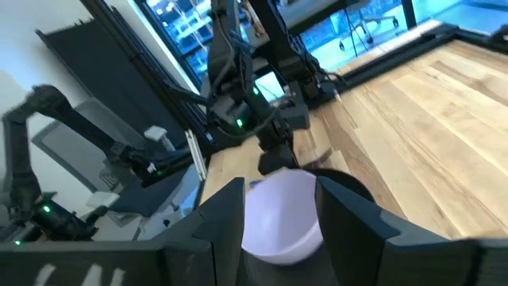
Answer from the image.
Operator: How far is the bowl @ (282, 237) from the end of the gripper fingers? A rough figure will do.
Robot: My estimate: 33 centimetres.
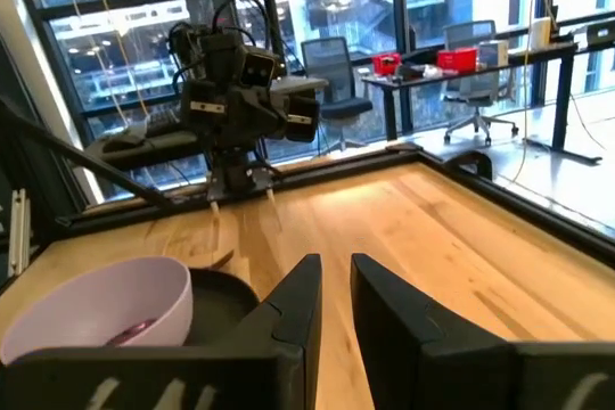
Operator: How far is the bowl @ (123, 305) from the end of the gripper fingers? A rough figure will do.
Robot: My estimate: 34 centimetres.
